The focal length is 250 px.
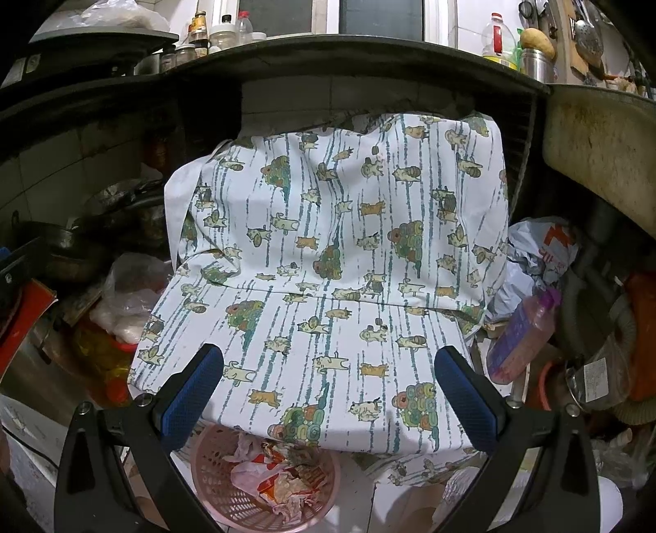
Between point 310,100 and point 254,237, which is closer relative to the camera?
point 254,237

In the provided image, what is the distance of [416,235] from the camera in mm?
405

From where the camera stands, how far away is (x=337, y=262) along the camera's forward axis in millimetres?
472

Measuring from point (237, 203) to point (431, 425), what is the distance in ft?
1.631

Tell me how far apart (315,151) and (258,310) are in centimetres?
31.2

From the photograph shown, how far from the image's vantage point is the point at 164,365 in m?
0.314

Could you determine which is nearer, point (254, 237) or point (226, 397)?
point (226, 397)

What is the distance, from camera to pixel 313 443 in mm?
250

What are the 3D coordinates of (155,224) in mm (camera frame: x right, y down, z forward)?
(-402, -115, 483)

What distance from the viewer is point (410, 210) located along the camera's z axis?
0.390 metres

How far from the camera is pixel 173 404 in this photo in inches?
2.51

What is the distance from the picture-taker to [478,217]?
0.387m

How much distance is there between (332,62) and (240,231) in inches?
16.96

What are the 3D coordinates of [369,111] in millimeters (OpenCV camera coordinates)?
(109, -417, 546)

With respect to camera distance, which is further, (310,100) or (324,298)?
(310,100)

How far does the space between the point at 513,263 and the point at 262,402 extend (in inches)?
22.76

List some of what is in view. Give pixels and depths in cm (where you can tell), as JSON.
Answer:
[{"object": "pink plastic trash basket", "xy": [212, 483]}, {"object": "white patterned cloth", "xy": [336, 262], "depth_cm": 47.2}, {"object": "purple bottle", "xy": [520, 332], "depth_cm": 40.0}]

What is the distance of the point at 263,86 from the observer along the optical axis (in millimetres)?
609
